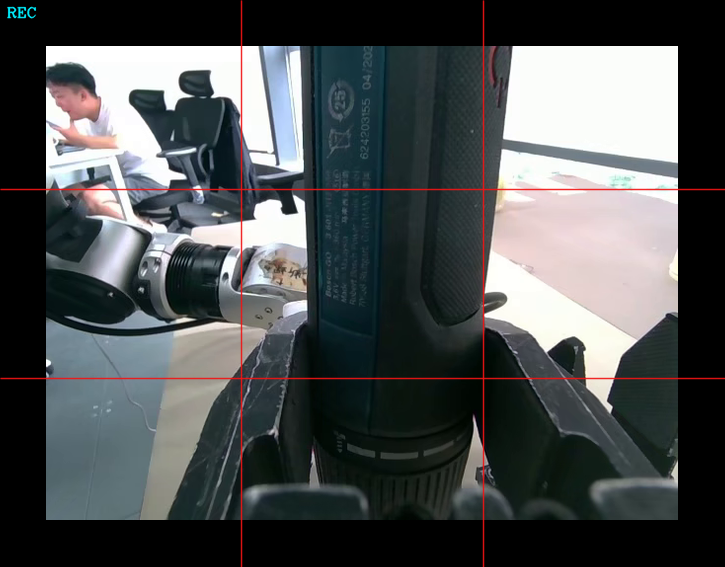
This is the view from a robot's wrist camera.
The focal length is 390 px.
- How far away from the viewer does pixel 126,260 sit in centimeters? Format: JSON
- {"answer_cm": 27.8}
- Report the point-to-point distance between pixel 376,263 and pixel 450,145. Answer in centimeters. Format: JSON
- {"answer_cm": 2.2}
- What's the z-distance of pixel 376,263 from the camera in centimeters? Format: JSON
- {"answer_cm": 6.5}
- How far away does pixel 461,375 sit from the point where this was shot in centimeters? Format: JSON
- {"answer_cm": 7.6}
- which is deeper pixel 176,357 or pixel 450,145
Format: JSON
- {"answer": "pixel 176,357"}
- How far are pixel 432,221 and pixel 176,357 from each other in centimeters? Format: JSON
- {"answer_cm": 33.7}
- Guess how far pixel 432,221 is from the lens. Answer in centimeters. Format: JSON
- {"answer_cm": 6.4}
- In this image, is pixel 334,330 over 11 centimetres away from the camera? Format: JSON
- {"answer": false}
